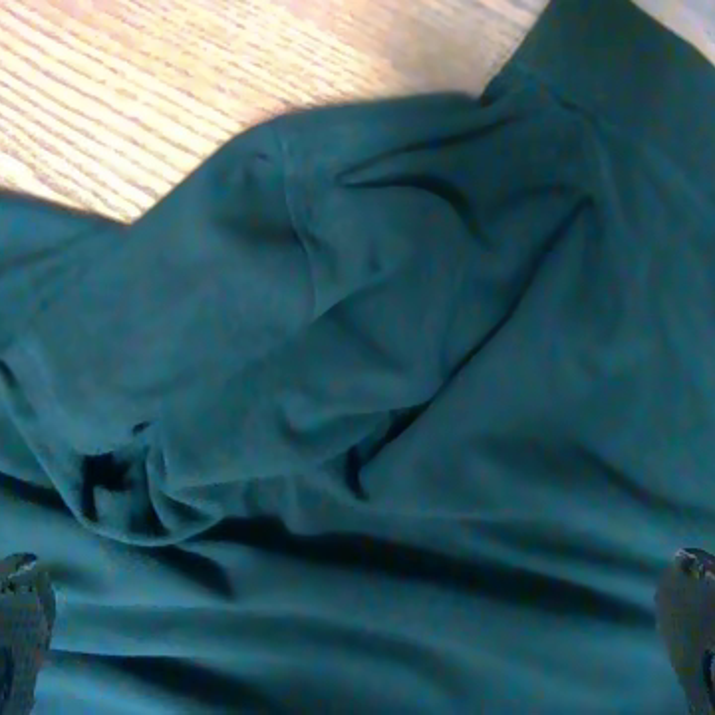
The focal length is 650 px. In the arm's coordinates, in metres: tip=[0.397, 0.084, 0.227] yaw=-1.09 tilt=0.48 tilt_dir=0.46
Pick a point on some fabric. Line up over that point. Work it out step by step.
Fabric: pixel (356, 410)
Going straight down, the gripper lands at: (352, 434)
Offset right in the picture ≈ 0.002 m
Offset up in the picture ≈ 0.012 m
Picture right, in the arm's axes = (cos(yaw), sin(yaw)) = (cos(-1.09), sin(-1.09)) = (0.462, -0.887)
Picture up, in the arm's axes = (-sin(yaw), cos(yaw)) = (0.887, 0.462)
Move = offset right × picture right + offset up × picture up = 0.002 × (0.462, -0.887) + 0.012 × (0.887, 0.462) = (0.012, 0.004) m
Goal = tip + move = (0.397, 0.084) + (0.012, 0.004) = (0.409, 0.088) m
Distance to move = √(0.012² + 0.004²) = 0.013 m
Lined up already (within 0.02 m)? 0.013 < 0.02, so yes
